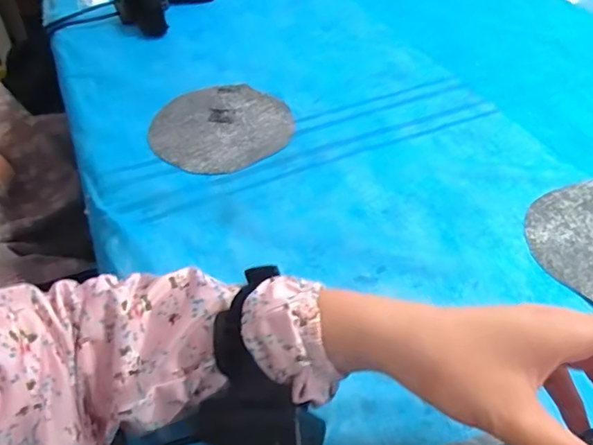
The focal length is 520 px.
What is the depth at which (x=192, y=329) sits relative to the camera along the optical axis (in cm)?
29.1

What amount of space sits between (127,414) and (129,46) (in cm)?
54.8

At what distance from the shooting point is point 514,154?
508mm

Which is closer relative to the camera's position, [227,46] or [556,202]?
[556,202]

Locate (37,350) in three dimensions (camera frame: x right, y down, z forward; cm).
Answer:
(-14.1, 7.0, 28.3)

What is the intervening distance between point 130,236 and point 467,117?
0.37 meters

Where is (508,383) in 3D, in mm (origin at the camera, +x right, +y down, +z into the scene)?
(93, 71, 227)

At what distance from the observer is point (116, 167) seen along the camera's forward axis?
20.28 inches

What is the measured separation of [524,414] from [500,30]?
1.968 feet

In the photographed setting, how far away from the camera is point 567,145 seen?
516 millimetres

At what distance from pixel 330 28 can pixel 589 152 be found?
1.214 ft

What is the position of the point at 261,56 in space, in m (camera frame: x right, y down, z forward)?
(-0.044, -0.209, 0.654)

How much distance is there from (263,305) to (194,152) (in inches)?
11.51

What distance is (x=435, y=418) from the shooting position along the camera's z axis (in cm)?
33.0

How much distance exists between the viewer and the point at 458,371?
0.763ft

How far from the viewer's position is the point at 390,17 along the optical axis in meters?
0.74

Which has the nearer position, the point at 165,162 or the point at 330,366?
the point at 330,366

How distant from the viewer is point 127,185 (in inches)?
19.37

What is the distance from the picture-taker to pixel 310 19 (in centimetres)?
72.3

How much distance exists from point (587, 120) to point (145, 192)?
45.4cm

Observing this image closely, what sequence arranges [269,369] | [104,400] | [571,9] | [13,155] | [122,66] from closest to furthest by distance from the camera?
[269,369] → [104,400] → [122,66] → [571,9] → [13,155]

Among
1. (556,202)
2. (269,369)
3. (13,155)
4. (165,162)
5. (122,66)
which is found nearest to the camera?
(269,369)
